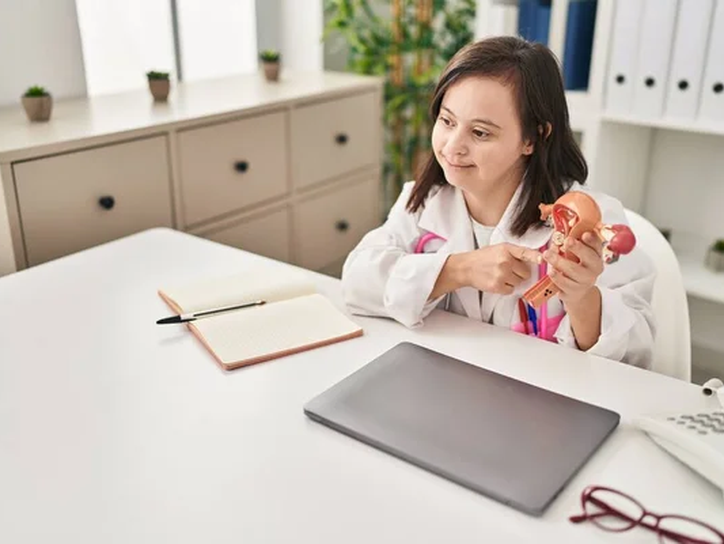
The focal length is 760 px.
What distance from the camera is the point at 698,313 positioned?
2.39m

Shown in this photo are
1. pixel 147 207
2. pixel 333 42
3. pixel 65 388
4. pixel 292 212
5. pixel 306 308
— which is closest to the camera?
pixel 65 388

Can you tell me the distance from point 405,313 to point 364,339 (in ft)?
0.24

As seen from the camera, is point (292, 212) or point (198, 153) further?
point (292, 212)

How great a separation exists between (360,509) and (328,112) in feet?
5.33

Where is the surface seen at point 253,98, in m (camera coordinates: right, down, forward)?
(-0.29, -0.47, 2.05)

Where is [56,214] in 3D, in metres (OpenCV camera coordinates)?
(-0.64, -0.12, 1.57)

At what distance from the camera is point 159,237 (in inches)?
58.0

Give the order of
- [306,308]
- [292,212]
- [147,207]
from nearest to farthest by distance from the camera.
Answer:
[306,308]
[147,207]
[292,212]

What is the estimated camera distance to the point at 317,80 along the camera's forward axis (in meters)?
2.34

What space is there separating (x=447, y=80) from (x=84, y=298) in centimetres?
66

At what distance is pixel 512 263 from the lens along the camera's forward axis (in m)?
1.04

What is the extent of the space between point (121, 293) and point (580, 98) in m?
1.42

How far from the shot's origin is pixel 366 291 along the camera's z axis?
1162 mm

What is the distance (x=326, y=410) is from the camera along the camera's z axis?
2.92 feet

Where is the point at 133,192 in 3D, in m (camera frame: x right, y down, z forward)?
(-0.52, -0.18, 1.72)

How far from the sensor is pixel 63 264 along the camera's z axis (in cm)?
134

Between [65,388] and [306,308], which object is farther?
[306,308]

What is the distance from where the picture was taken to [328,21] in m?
2.86

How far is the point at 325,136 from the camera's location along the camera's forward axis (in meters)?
2.21

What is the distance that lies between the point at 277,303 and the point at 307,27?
6.28ft

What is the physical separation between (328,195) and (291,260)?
24cm

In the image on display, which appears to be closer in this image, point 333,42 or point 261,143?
point 261,143
